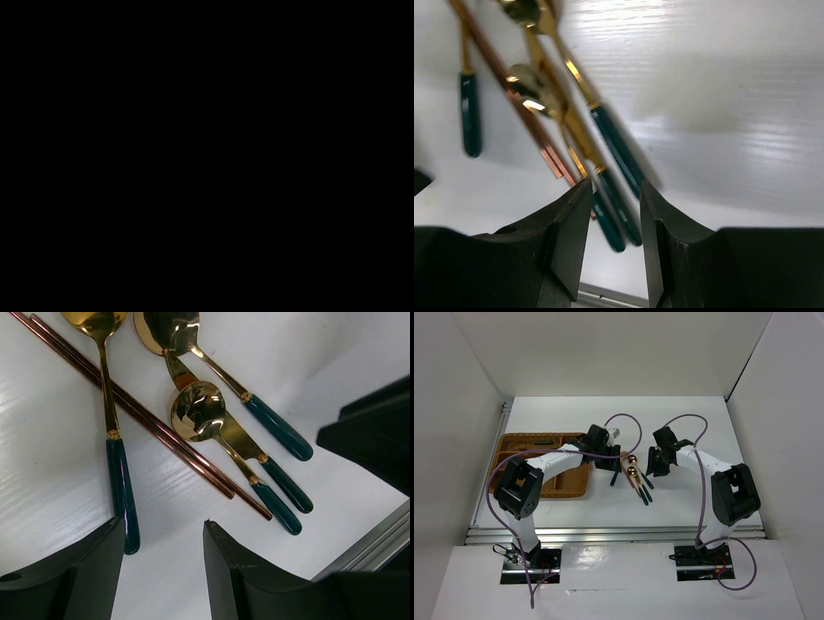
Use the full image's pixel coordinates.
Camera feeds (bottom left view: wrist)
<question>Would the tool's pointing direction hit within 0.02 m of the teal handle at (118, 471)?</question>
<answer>no</answer>
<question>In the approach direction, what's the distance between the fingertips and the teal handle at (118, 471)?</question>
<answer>around 0.045 m</answer>
